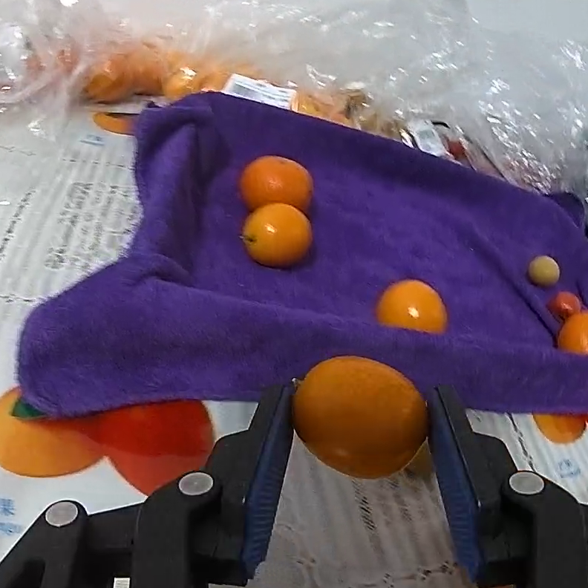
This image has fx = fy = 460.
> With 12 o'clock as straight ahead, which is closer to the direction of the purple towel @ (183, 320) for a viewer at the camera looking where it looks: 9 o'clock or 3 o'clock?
9 o'clock
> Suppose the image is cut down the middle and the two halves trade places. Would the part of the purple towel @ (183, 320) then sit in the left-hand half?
no
